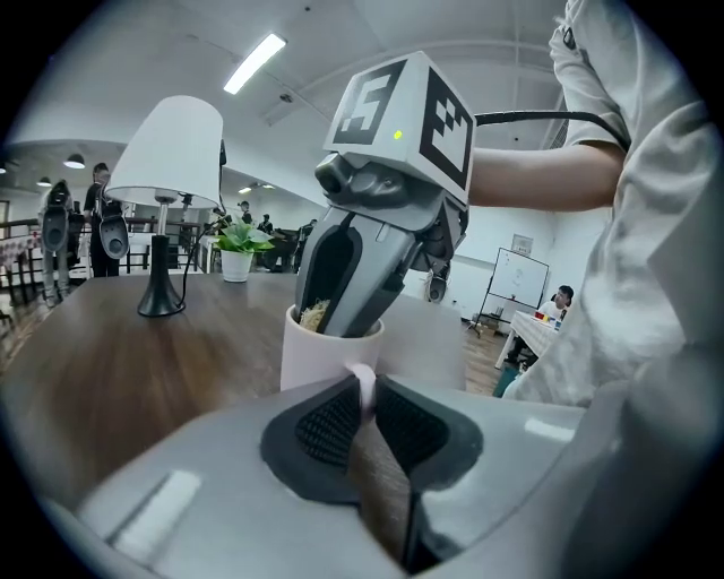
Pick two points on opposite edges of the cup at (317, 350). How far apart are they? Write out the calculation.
Actual size ≈ 6.9 cm
Edge pixels: (283, 347), (378, 357)
Apparent size = √((378 − 283)² + (357 − 347)²) = 96 px
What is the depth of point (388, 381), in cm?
9.5
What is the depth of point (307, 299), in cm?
13.3
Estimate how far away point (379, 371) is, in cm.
21.9
